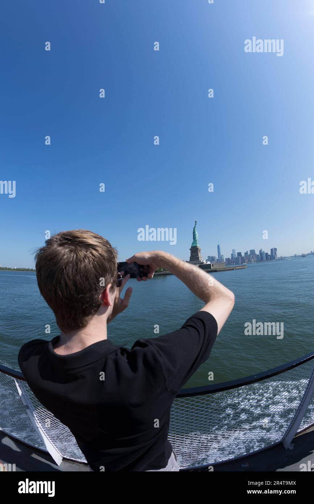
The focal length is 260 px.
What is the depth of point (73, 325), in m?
0.817
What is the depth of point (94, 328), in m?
0.838
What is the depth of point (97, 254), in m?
0.840
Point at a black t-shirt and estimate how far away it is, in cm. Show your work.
Pixel: (119, 391)
Endpoints: (51, 411), (207, 358)
Size in pixels = sqrt((207 - 51)**2 + (411 - 358)**2) = 165 px
Real size ~ 48.0 cm
Distance = focal length * real size / size in pixels = 260 * 48.0 / 165 = 75.6 cm
